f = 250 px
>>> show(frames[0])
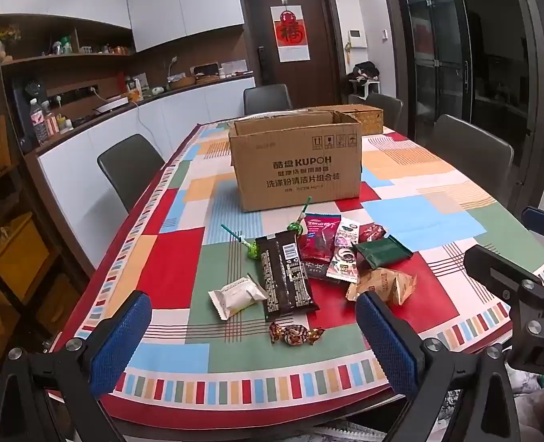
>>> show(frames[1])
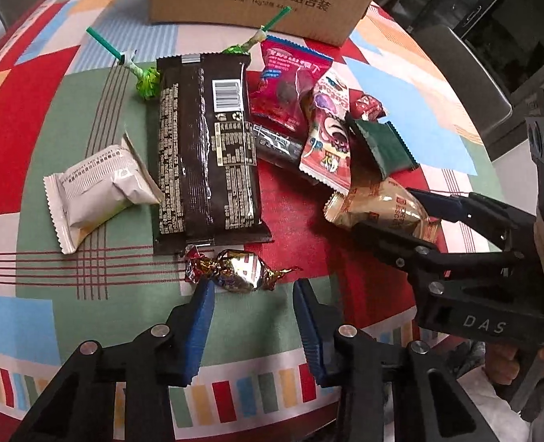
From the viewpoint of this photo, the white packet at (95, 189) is 9.5 centimetres away.
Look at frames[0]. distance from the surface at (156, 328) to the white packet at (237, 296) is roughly 11.9 centimetres
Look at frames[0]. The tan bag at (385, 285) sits 25.1 centimetres from the camera.
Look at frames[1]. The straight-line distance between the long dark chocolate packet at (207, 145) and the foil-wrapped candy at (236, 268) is 6.5 centimetres.
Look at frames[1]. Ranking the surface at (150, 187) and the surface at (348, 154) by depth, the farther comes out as the surface at (348, 154).
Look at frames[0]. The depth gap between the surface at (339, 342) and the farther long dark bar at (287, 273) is 6.4 centimetres.
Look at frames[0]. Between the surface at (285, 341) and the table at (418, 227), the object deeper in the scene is the table at (418, 227).
